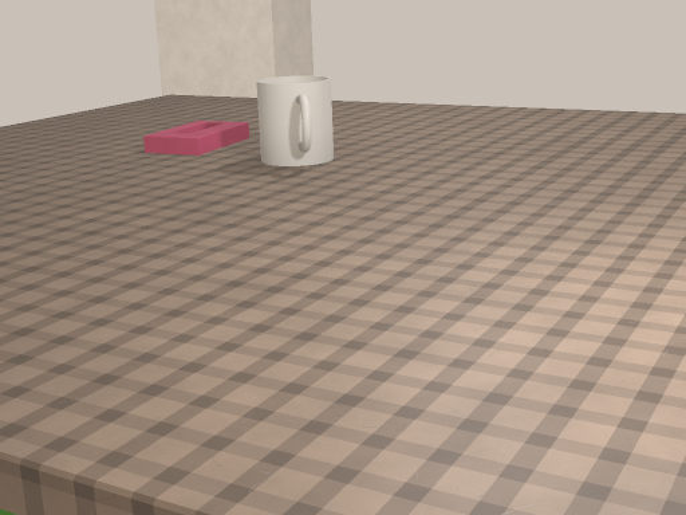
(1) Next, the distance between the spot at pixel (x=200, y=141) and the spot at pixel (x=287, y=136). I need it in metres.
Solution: 0.141 metres
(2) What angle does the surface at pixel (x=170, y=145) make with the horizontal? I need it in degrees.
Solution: 90 degrees
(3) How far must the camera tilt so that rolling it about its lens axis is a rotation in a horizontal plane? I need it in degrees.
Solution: 73 degrees
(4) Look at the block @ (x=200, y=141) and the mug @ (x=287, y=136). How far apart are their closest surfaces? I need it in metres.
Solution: 0.085 metres
